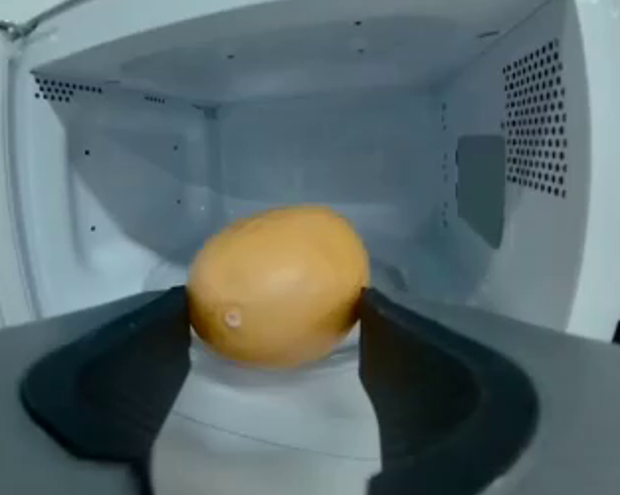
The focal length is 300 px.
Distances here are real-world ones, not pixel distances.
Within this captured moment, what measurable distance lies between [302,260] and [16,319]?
195 mm

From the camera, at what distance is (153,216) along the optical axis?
28.6 centimetres

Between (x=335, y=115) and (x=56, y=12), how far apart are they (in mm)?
297

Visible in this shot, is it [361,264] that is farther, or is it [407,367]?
[361,264]

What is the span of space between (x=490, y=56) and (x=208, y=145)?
331mm

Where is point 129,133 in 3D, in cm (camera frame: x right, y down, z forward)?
(-16.6, -9.6, 22.9)

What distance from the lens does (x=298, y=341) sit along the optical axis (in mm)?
100

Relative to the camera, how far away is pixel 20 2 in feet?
0.999

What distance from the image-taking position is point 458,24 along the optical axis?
112 mm

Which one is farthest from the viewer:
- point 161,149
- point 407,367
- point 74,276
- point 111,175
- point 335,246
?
point 161,149

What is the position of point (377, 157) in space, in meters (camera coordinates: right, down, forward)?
(0.081, -0.102, 0.340)

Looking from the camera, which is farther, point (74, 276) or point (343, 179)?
point (343, 179)

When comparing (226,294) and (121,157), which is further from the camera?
(121,157)

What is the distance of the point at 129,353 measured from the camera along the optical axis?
6.9 cm

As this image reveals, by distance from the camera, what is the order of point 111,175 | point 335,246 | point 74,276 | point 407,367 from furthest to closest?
point 111,175
point 74,276
point 335,246
point 407,367

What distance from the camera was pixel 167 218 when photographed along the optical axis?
0.308 metres

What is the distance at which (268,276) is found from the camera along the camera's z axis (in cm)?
9.3

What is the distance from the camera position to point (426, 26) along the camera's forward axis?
0.116 meters

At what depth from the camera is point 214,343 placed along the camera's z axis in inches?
3.89

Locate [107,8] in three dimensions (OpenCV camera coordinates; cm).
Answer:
(-9.8, -10.9, 9.2)

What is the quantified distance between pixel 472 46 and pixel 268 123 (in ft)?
0.861

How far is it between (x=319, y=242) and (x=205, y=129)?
322 mm
